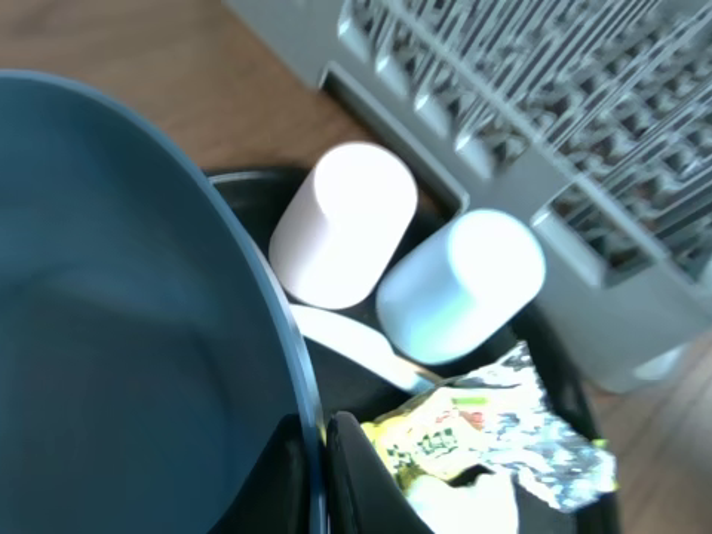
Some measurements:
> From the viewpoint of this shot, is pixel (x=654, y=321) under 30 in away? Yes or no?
Yes.
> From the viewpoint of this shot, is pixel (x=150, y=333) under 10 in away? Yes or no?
Yes.
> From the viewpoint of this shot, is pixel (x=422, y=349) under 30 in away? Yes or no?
Yes.
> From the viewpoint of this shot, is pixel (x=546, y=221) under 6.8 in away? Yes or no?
No.
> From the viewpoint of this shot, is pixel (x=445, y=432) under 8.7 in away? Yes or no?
No.
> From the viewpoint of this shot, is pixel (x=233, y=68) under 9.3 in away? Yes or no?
No.
